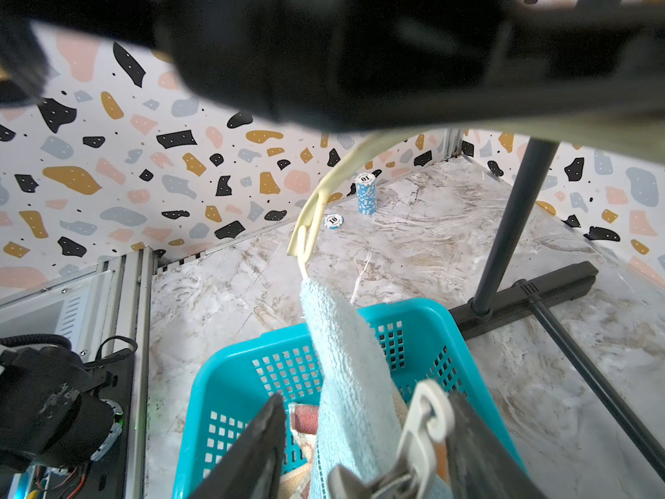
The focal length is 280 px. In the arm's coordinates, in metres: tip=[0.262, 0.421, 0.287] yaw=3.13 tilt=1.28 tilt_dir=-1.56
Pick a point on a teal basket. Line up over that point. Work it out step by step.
Teal basket: pixel (240, 371)
Spot straight below the gripper: (367, 407)
Offset right in the image ≈ -0.141 m
Offset up in the image ≈ 0.093 m
Image right, in the arm's axes = (cos(yaw), sin(yaw)) = (cos(3.13), sin(3.13)) = (-1.000, 0.012)
Image up, in the arm's axes = (-sin(yaw), cos(yaw)) = (-0.012, -1.000)
Move = offset right × image right + offset up × image up = -0.141 × (-1.000, 0.012) + 0.093 × (-0.012, -1.000) = (0.140, -0.095) m
Goal = tip + move = (0.262, 0.421) + (0.140, -0.095) = (0.402, 0.326) m
Length of the move = √(0.140² + (-0.095)²) = 0.169 m
Lined up already (within 0.02 m)? 0.169 ≥ 0.02, so no
